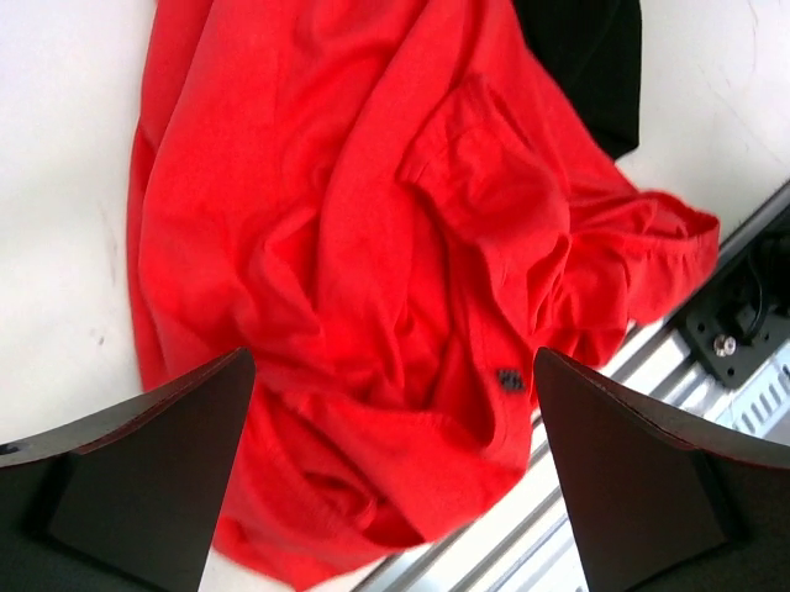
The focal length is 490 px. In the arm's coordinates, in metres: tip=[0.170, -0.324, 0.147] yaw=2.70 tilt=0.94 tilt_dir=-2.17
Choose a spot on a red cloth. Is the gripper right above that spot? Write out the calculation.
Red cloth: pixel (374, 202)
Going straight down, the gripper lands at: (348, 343)
Error right in the image ≈ 0.014 m
Error up in the image ≈ 0.078 m
Image right, in the arm's axes = (cos(yaw), sin(yaw)) = (cos(2.70), sin(2.70)) = (-0.904, 0.427)
Image up, in the arm's axes = (-sin(yaw), cos(yaw)) = (-0.427, -0.904)
Move = error right * image right + error up * image up = 0.014 * (-0.904, 0.427) + 0.078 * (-0.427, -0.904) = (-0.046, -0.065) m
New position = tip + move = (0.170, -0.324) + (-0.046, -0.065) = (0.124, -0.389) m
Length of the move = sqrt((-0.046)^2 + (-0.065)^2) = 0.080 m
Lined up (within 0.02 m)? 0.080 >= 0.02, so no
